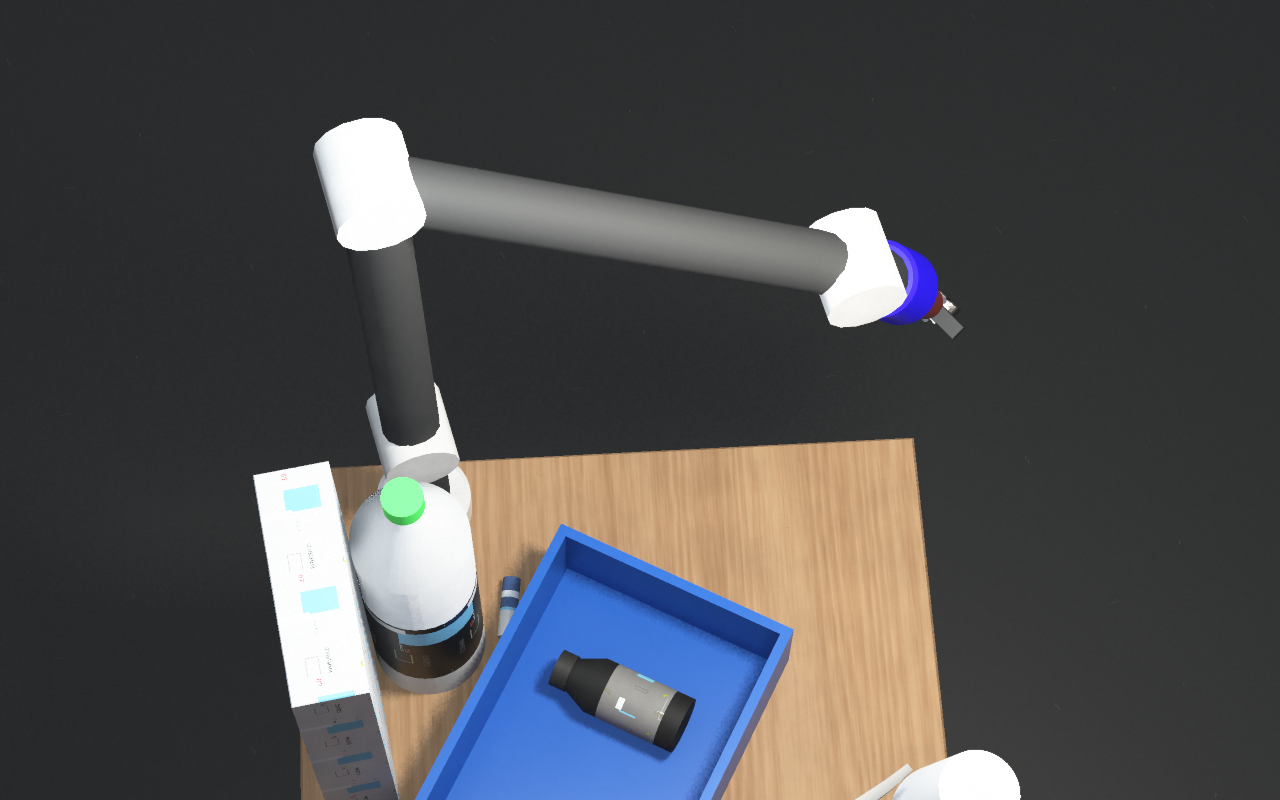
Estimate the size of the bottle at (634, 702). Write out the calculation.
Actual span ≈ 11.2 cm
Endpoints: (555, 666), (685, 726)
Apparent span = √((685 − 555)² + (726 − 666)²) = 143 px
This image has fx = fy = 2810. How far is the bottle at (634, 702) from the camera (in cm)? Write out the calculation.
Distance = focal length × actual span / apparent span = 2810 × 11.2 / 143 = 220.1 cm
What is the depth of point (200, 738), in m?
2.86
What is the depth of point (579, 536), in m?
2.19
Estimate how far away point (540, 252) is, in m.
3.08
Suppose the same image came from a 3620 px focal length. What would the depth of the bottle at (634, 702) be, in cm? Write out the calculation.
Distance = focal length × actual span / apparent span = 3620 × 11.2 / 143 = 283.5 cm
